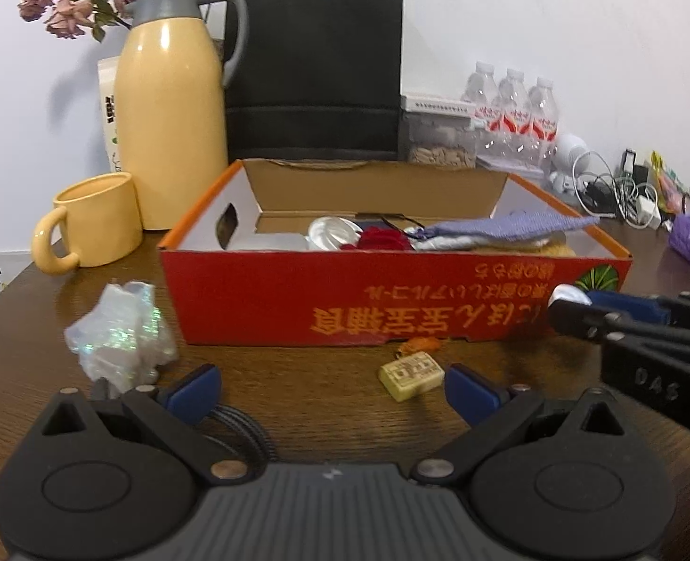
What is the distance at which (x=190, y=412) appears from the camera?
10.6 centimetres

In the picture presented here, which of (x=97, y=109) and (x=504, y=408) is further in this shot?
(x=97, y=109)

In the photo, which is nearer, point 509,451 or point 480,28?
point 509,451

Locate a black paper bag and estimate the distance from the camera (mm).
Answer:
[317,69], 422 mm

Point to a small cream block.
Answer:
(411, 376)

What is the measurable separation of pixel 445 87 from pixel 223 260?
53.8cm

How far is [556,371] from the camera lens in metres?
0.201

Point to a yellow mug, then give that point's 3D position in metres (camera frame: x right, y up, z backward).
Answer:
[94,222], at (-0.244, 0.057, -0.277)

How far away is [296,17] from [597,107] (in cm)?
61.5

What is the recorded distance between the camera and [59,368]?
180 mm

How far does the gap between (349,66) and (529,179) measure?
1.047 ft

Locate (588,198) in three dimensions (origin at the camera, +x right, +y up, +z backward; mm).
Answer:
(491, 164, -571)

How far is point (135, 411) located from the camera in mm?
74

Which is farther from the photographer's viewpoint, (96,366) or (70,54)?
(70,54)

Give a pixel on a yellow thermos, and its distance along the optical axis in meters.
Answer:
(170,117), 0.313 meters

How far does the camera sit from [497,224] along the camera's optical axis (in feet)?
0.779

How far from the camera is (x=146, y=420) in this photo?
0.071 metres

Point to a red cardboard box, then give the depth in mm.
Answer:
(383, 304), 201 mm

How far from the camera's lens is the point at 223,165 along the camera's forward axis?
1.303 ft

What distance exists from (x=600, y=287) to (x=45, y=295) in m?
0.481

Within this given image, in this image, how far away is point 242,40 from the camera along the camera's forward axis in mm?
313

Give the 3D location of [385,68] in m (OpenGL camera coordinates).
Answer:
(0.057, 0.289, -0.415)
